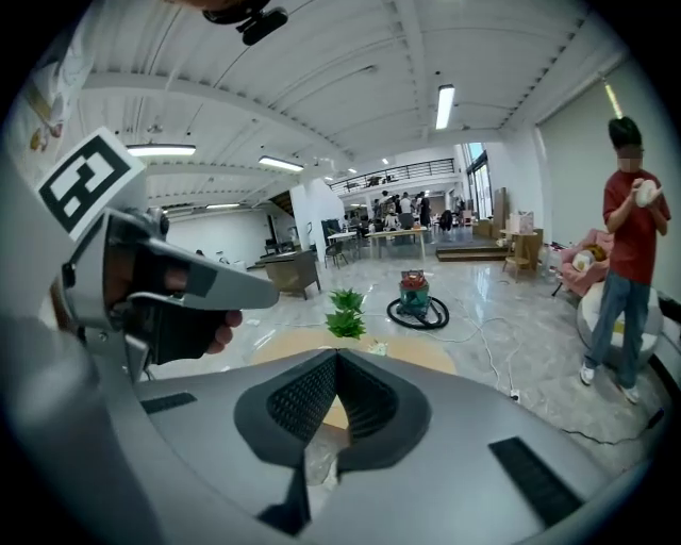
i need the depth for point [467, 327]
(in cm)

126.9

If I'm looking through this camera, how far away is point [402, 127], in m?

2.486

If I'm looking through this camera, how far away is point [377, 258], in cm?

426.5

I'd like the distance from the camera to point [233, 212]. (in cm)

525.9

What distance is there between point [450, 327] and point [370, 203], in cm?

537.1

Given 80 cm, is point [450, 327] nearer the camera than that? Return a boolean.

false

